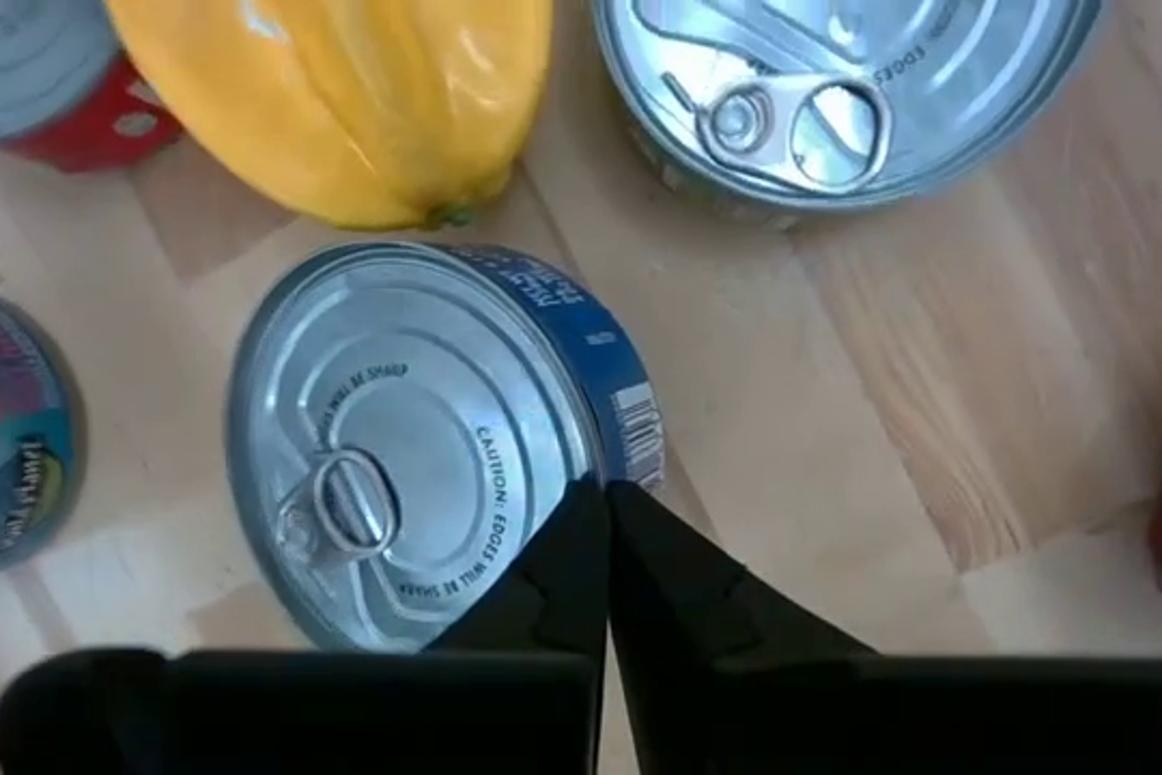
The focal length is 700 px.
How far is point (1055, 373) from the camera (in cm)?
15.1
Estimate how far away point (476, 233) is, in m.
0.165
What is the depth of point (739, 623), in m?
0.063
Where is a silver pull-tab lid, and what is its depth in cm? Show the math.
Pixel: (745, 119)
Edges: (697, 126), (892, 139)
Size in the image = √((892 - 697)² + (139 - 126)²) = 195 px
Real size ≈ 3.4 cm
Depth = focal length × real size / size in the image = 700 × 3.4 / 195 = 12.2 cm
